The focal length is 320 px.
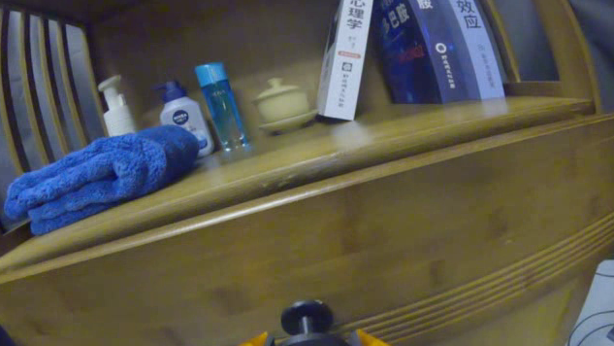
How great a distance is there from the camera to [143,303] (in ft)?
0.526

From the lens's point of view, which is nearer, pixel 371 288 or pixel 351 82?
pixel 371 288

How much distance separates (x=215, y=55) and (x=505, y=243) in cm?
49.9

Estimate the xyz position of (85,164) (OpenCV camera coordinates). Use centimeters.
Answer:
(-17.2, -1.5, 20.6)

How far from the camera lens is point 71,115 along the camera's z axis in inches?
14.19

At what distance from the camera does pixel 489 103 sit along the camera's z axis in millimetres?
245

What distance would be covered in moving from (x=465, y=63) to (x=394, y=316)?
0.288 meters

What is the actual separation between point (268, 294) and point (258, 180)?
0.242 ft

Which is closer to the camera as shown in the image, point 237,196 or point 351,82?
point 237,196

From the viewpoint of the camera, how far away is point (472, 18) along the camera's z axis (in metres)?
0.265

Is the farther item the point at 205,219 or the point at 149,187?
the point at 149,187

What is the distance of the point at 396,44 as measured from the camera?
37.1 cm

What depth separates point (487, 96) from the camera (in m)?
0.284

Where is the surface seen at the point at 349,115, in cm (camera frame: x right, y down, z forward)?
(4.6, -7.3, 34.2)

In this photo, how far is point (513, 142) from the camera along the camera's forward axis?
16.3cm

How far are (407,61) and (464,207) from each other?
0.266 metres

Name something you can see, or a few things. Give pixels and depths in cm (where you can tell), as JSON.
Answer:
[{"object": "lidded cup", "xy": [282, 105], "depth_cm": 39.8}, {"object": "folded blue towel", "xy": [102, 174], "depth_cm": 20.8}, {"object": "white-and-blue bottle", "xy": [182, 113], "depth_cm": 42.9}, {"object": "white pump bottle", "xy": [115, 109], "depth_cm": 40.6}, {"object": "blue bottle", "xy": [221, 105], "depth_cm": 41.7}, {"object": "wooden countertop", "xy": [365, 137]}]

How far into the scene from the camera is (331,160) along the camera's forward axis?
0.166m
